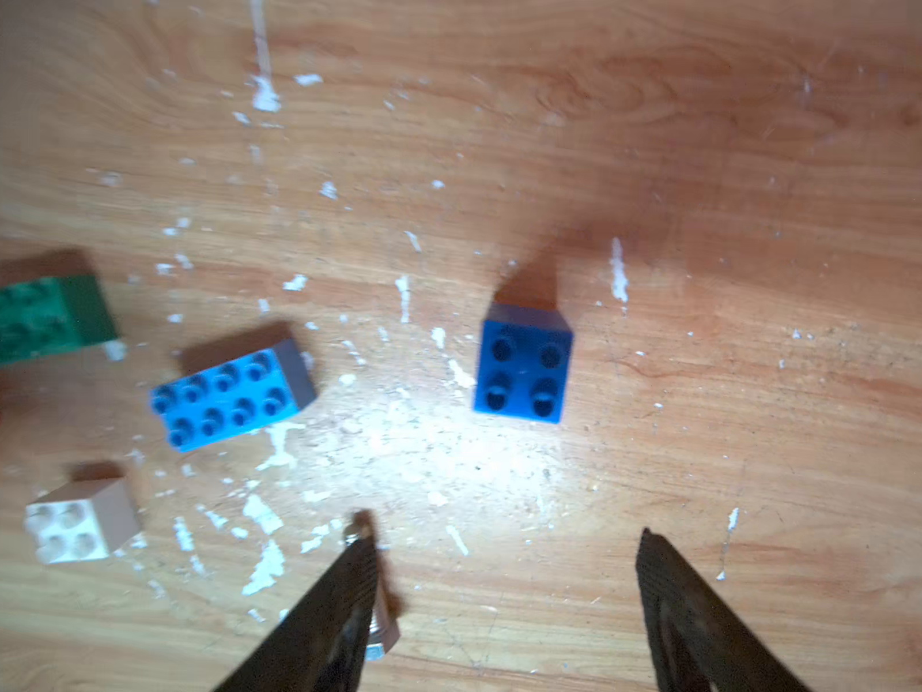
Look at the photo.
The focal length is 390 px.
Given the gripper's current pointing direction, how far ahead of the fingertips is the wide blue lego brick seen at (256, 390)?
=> around 9 centimeters
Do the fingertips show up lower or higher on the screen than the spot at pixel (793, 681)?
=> higher
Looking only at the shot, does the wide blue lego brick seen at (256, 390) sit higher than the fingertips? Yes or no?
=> yes
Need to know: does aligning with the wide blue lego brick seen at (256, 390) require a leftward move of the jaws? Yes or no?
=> yes
